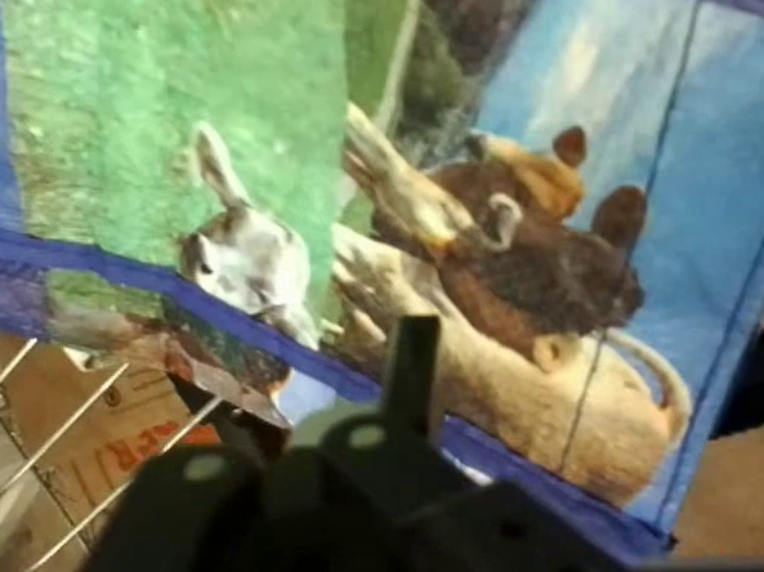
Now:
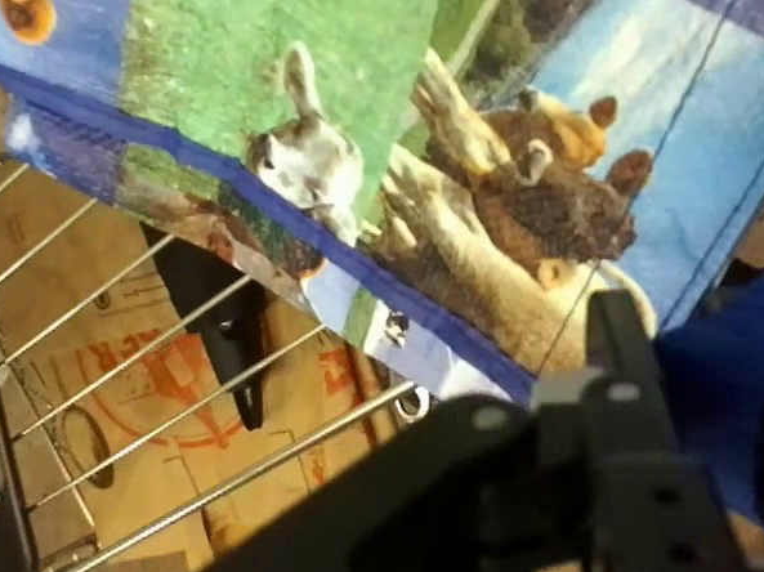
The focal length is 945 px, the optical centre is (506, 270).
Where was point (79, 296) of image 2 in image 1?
[85, 395]
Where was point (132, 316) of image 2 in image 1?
[144, 410]
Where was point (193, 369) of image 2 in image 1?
hidden
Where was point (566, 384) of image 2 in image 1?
moved
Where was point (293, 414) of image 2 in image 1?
hidden
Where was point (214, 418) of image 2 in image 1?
hidden
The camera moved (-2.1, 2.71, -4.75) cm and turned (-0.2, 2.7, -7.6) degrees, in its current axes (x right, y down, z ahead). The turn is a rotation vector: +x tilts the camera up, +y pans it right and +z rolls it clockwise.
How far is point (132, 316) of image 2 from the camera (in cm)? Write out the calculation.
Match in image 1: (144, 410)
Lens distortion: small
With the camera's turn undone = (144, 410) rotated by (0.2, -2.7, 7.6) degrees = (77, 356)
Parallax in x = 77 - 132 = -55 px
Pixels from centre = 77 - 506 = -429 px
Depth = (focal length × move right - pixels from centre × move ahead) / parallax = (945 × (-2.1) - (-429) × (-4.75)) / (-55) = (-1984.5 - 2037.75) / (-55) = -4022.25 / (-55) = 73.1 cm
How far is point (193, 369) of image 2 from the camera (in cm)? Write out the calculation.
Match in image 1: hidden, so can't triangulate
Depth ≈ 72.3 cm
